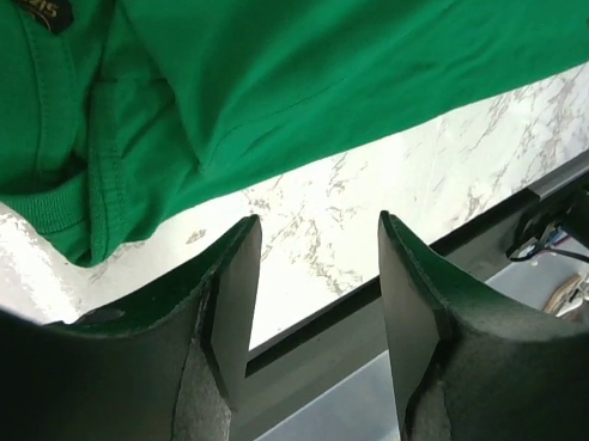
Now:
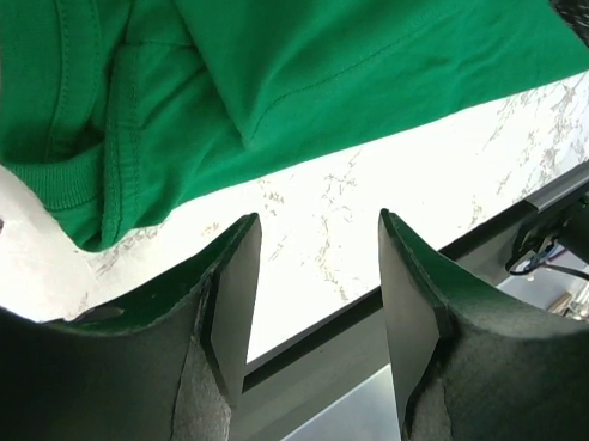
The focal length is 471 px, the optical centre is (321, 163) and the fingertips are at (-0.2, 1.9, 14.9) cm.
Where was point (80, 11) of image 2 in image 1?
[54, 55]
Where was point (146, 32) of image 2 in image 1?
[119, 70]
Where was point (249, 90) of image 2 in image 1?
[208, 120]
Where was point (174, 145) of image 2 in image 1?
[154, 168]
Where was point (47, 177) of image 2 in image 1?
[36, 205]
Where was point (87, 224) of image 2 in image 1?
[78, 243]
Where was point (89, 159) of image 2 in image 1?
[74, 186]
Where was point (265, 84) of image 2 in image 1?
[223, 113]
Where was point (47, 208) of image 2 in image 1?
[38, 232]
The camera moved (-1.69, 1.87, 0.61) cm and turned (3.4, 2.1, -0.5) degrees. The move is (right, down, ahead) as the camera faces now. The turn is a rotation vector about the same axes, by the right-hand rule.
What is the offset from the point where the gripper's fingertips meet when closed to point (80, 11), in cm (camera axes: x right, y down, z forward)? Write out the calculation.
Same point in image 1: (54, 55)
Lens distortion: small
Without the rotation = (54, 55) rotated by (-3.4, -2.1, 0.5) degrees = (35, 80)
Shift in y = 80 − 11 = 69 px
Pixels from centre = 80 − 163 = -83 px
Depth = (focal length × move down − pixels from centre × move ahead) / shift = (471 × 1.87 − (-83) × 0.61) / 69 = (880.77 − (-50.63)) / 69 = 931.4 / 69 = 13.5 cm
Right of the camera = (x − centre x) × depth / focal length = (80 − 321) × 13.5 / 471 = -6.9 cm
Down from the camera = (y − centre y) × depth / focal length = (11 − 163) × 13.5 / 471 = -4.4 cm
From the fingertips = (right, down, depth) − fingertips = (-6.9, -4.4, 13.5) − (-0.2, 1.9, 14.9) = (-6.7, -6.3, -1.4) cm
If I closed now, would that point be between the fingertips? no
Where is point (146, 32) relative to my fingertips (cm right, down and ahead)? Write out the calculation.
Same point in image 1: (119, 70)
Lens distortion: small
Without the rotation = (119, 70) rotated by (-3.4, -2.1, 0.5) degrees = (101, 96)
Shift in y = 96 − 32 = 64 px
Pixels from centre = 96 − 163 = -67 px
Depth = (focal length × move down − pixels from centre × move ahead) / shift = (471 × 1.87 − (-67) × 0.61) / 64 = (880.77 − (-40.87)) / 64 = 921.64 / 64 = 14.4 cm
Right of the camera = (x − centre x) × depth / focal length = (146 − 321) × 14.4 / 471 = -5.4 cm
Down from the camera = (y − centre y) × depth / focal length = (32 − 163) × 14.4 / 471 = -4.0 cm
From the fingertips = (right, down, depth) − fingertips = (-5.4, -4.0, 14.4) − (-0.2, 1.9, 14.9) = (-5.2, -5.9, -0.5) cm
If I closed now, would that point be between the fingertips? no
